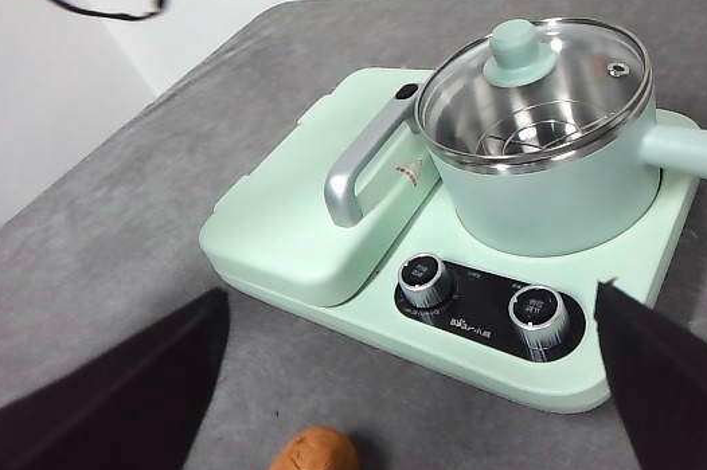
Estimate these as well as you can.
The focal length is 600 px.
**Question:** If someone said the potato is to the right of the lid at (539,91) in this photo, would they be right?
**Answer:** No

**Question:** If the lid must leave the photo by the nearest side, which way does it travel, left or right?
**Answer:** Right

**Question:** If the pot at (549,145) were slid straight up to the top edge of the photo, would it still be in the left half?
**Answer:** No

